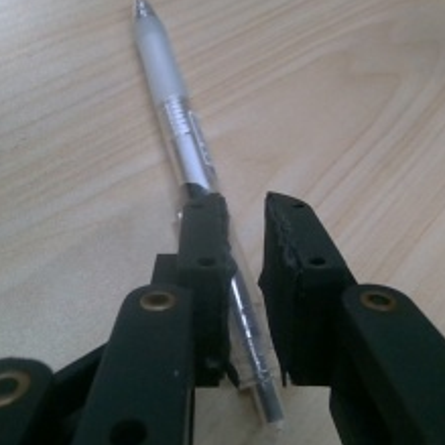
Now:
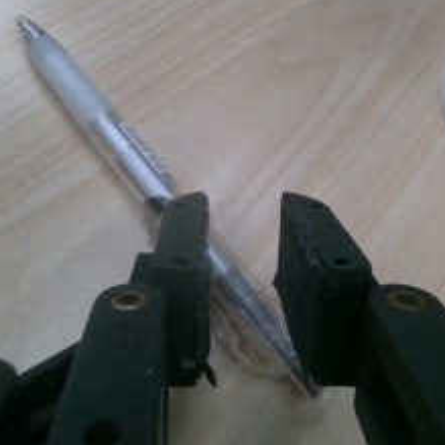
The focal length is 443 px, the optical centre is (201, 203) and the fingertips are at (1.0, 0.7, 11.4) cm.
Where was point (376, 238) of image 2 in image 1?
[426, 244]
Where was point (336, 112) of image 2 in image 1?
[398, 122]
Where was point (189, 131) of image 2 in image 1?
[269, 123]
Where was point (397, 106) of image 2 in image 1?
out of view
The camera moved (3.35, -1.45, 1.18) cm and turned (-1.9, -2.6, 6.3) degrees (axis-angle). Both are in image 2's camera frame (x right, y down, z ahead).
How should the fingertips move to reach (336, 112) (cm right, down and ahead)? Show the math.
Same point in image 1: (398, 122)
Lens distortion: small
With the camera's turn undone = (398, 122) rotated by (1.9, 2.6, -6.3) degrees = (413, 82)
Disparity in x = 413 - 336 = 77 px
Pixels from centre = 413 - 201 = 212 px
Depth = (focal length * move right - pixels from centre * move ahead) / disparity = (443 * 3.35 - 212 * 1.18) / 77 = (1484.05 - 250.16) / 77 = 1233.89 / 77 = 16.0 cm
Right of the camera = (x - centre x) * depth / focal length = (336 - 201) * 16.0 / 443 = 4.9 cm
Down from the camera = (y - centre y) * depth / focal length = (112 - 203) * 16.0 / 443 = -3.3 cm
From the fingertips = (right, down, depth) - fingertips = (4.9, -3.3, 16.0) - (1.0, 0.7, 11.4) = (3.9, -4.0, 4.6) cm
Between the fingers? no
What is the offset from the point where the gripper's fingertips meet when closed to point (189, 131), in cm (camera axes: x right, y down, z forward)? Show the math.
Same point in image 1: (269, 123)
Lens distortion: small
With the camera's turn undone = (269, 123) rotated by (1.9, 2.6, -6.3) degrees = (280, 99)
Disparity in x = 280 - 189 = 91 px
Pixels from centre = 280 - 201 = 79 px
Depth = (focal length * move right - pixels from centre * move ahead) / disparity = (443 * 3.35 - 79 * 1.18) / 91 = (1484.05 - 93.22) / 91 = 1390.83 / 91 = 15.3 cm
Right of the camera = (x - centre x) * depth / focal length = (189 - 201) * 15.3 / 443 = -0.4 cm
Down from the camera = (y - centre y) * depth / focal length = (131 - 203) * 15.3 / 443 = -2.5 cm
From the fingertips = (right, down, depth) - fingertips = (-0.4, -2.5, 15.3) - (1.0, 0.7, 11.4) = (-1.4, -3.2, 3.9) cm
Between the fingers? no
